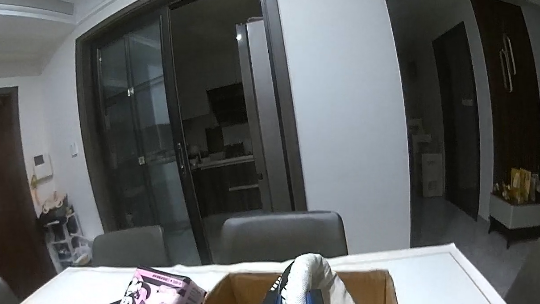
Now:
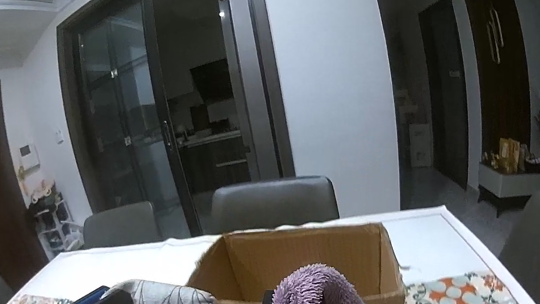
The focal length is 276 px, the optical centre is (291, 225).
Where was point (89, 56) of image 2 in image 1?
[106, 71]
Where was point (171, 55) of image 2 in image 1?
[188, 75]
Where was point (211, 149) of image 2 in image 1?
[224, 172]
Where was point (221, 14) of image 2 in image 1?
[238, 38]
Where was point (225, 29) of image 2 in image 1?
[242, 54]
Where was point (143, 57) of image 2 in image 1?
[159, 77]
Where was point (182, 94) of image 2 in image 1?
[198, 115]
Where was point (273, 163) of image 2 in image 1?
[285, 191]
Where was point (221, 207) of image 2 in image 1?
[231, 237]
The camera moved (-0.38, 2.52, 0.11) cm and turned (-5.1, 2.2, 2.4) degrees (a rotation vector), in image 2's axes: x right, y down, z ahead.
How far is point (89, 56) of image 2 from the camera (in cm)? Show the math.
In image 1: (106, 71)
Lens distortion: too large to triangulate
Depth ≈ 128.9 cm
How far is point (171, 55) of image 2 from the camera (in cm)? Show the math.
In image 1: (188, 75)
Lens distortion: too large to triangulate
Depth ≈ 293.6 cm
